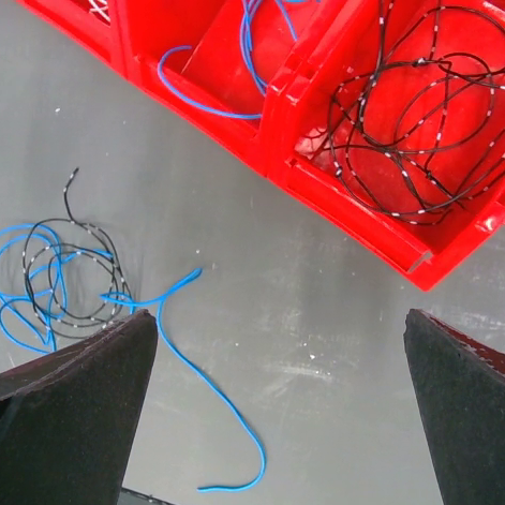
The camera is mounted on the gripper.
- How far sideways must you move the gripper to be aligned with the red tray located at (x=303, y=70)?
- 1.1 cm right
- How far forward must the end effector still travel before its fingertips come level with the red tray located at (x=303, y=70)?
- 12.7 cm
